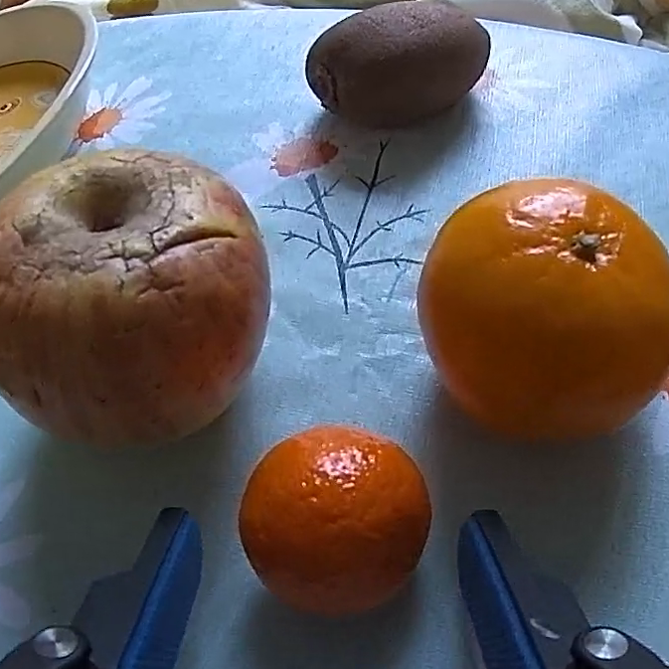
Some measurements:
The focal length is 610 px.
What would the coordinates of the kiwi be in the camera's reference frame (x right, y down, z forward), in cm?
[2.3, -9.8, 17.4]
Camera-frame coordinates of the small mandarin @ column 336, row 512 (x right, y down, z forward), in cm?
[0.2, 2.5, 10.6]
